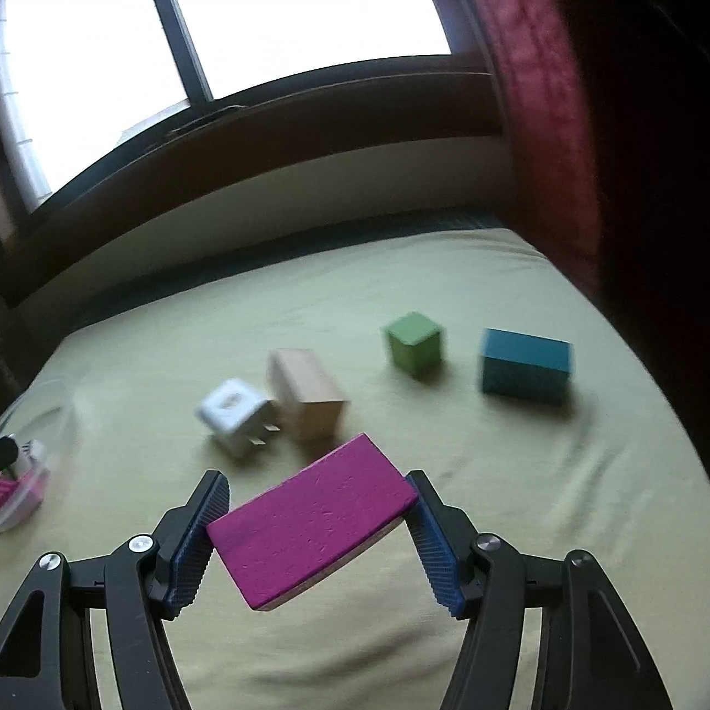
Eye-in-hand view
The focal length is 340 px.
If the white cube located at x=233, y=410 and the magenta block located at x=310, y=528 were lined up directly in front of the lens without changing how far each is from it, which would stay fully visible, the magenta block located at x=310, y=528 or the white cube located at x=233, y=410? the magenta block
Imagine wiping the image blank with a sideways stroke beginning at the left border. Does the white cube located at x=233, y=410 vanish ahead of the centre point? yes
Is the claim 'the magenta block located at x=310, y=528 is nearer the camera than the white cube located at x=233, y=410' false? no
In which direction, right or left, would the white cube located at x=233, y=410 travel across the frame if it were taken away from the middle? left
